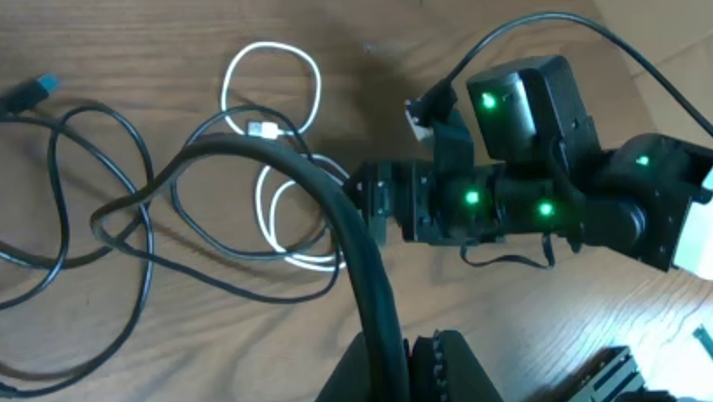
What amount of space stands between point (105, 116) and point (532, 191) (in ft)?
1.08

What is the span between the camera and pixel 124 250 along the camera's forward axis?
0.43 meters

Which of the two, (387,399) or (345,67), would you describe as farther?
(345,67)

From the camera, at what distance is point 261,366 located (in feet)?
1.52

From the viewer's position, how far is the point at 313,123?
0.56 meters

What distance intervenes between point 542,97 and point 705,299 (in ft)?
2.20

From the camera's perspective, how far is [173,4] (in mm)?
518

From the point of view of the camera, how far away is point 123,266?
433 mm

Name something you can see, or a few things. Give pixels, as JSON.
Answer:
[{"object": "black cable", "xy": [353, 240]}]

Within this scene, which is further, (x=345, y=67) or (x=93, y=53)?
(x=345, y=67)

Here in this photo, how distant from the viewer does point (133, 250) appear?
0.44 m

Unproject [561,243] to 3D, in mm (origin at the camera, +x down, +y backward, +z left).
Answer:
(54, -695, -258)

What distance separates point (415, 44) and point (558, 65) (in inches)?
12.95

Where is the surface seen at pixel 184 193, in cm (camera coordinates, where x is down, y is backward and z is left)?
(-0.7, -47.1, 13.7)

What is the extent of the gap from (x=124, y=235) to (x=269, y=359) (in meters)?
0.15

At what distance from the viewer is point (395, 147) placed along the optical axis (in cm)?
60.1

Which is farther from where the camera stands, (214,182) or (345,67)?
(345,67)

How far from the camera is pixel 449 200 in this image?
1.426 feet
